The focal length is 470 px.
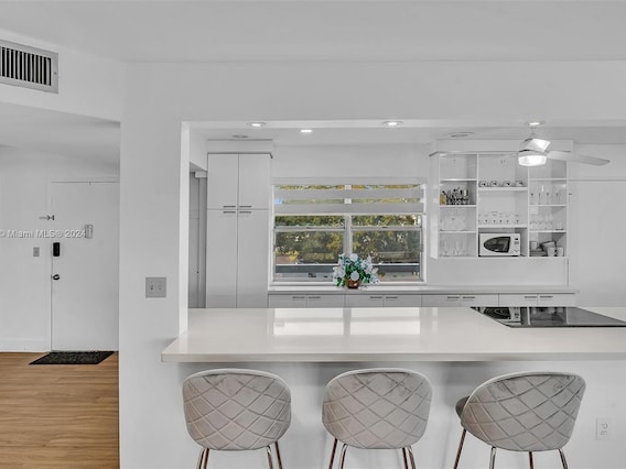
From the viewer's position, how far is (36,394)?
3.89 meters

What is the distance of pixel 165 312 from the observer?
2.54 metres

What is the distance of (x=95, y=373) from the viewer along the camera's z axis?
442 cm

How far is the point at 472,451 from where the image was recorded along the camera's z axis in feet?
8.51

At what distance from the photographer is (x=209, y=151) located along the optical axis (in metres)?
4.88

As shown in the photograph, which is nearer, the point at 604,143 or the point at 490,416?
the point at 490,416

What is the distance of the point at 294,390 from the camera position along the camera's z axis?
2545mm

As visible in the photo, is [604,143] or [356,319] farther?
[604,143]

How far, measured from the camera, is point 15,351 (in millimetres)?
5031

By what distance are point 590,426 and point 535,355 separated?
2.56 ft

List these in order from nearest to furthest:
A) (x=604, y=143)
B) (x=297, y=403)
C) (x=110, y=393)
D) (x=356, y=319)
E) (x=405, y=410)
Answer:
(x=405, y=410) → (x=297, y=403) → (x=356, y=319) → (x=110, y=393) → (x=604, y=143)

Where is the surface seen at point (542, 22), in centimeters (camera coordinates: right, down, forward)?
(99, -92, 206)

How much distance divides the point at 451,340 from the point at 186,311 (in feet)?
4.88

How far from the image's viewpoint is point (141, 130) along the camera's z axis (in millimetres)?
2533

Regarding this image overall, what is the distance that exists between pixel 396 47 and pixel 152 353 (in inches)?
80.6

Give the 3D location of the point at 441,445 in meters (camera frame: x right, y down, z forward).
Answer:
(0.70, 1.15, 2.58)

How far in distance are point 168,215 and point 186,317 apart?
0.61m

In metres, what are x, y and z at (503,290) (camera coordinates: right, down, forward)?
(1.92, 0.56, 4.80)

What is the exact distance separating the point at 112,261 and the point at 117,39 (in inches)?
134

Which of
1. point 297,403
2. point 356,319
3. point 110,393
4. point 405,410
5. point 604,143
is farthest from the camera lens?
point 604,143

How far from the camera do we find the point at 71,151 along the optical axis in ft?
12.2

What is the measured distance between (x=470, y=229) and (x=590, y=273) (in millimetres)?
1394

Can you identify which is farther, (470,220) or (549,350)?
(470,220)
